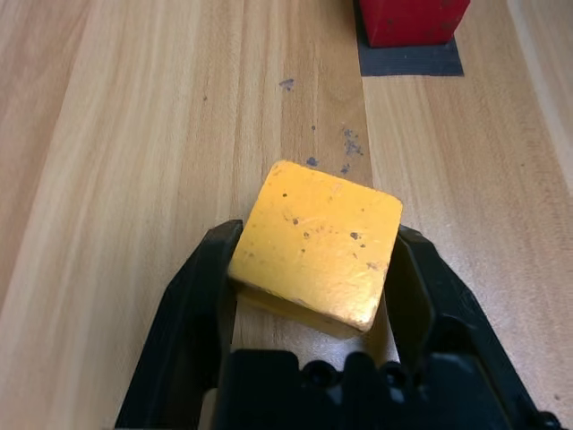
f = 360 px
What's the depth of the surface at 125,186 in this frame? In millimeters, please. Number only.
144

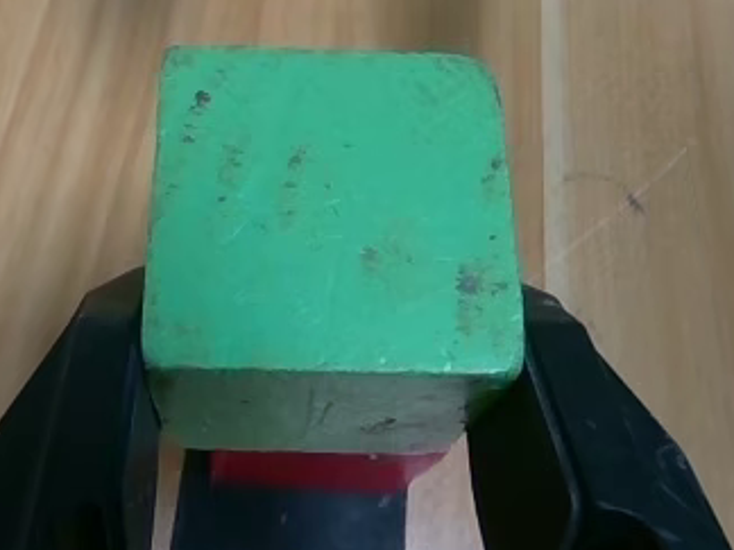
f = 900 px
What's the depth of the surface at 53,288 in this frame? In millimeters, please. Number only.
200

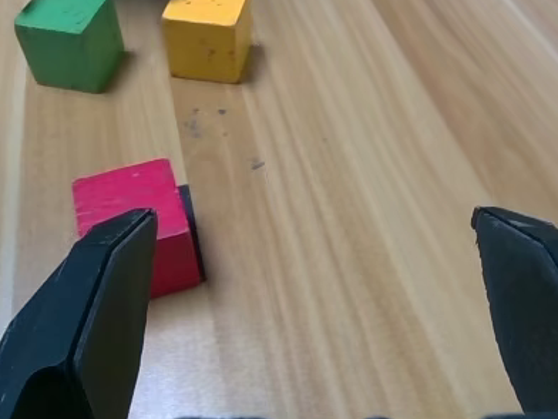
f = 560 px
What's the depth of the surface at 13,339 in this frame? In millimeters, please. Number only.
81

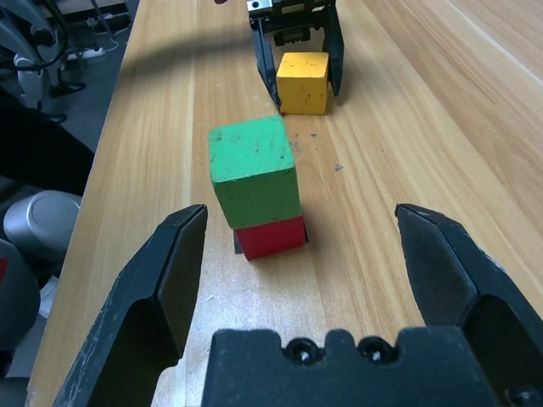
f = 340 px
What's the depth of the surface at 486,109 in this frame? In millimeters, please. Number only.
274

